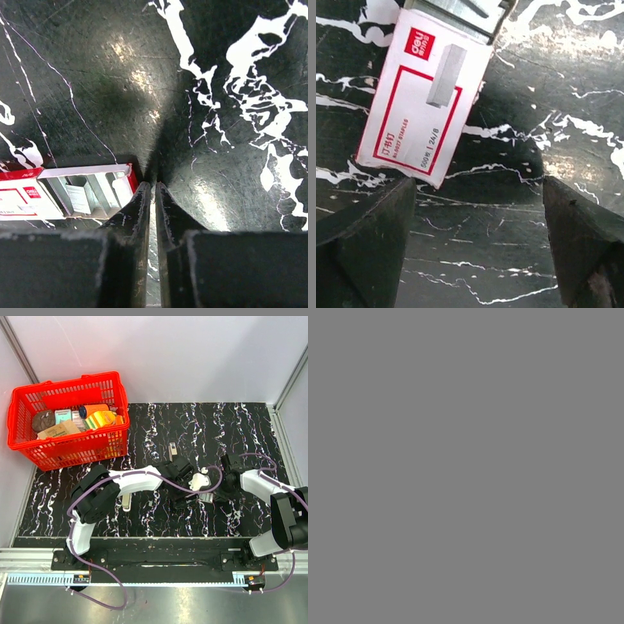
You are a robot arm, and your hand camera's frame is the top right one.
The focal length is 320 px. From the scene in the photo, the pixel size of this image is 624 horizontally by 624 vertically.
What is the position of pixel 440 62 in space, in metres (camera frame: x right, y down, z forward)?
(-0.012, -0.036, 0.125)

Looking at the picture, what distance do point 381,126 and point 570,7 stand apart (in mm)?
94

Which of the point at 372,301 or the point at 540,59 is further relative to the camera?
the point at 540,59

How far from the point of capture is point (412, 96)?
0.423ft

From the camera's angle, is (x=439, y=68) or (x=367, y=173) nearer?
(x=439, y=68)

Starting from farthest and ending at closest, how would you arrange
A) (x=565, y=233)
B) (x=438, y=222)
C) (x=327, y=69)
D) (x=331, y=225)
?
(x=438, y=222)
(x=327, y=69)
(x=565, y=233)
(x=331, y=225)

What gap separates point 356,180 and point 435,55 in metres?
0.073

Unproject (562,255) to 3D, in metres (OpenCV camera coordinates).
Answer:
(0.035, 0.038, 0.118)

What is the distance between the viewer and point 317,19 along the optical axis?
12.9 centimetres

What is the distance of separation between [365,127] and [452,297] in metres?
0.109

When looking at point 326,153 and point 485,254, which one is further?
point 485,254

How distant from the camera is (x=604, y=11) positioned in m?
0.130

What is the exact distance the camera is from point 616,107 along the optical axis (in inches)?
5.69

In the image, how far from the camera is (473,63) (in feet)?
0.411

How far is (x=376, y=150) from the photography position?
138mm

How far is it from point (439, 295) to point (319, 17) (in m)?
0.152

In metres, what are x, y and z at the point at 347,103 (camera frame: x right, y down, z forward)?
(-0.054, -0.023, 0.141)

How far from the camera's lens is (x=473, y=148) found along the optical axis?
0.492 ft

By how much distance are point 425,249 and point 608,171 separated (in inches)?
4.07

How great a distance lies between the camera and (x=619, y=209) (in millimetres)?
164

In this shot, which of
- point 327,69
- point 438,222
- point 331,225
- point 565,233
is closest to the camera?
point 331,225

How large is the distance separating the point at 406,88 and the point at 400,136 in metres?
0.021

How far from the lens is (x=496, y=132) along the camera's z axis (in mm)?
148
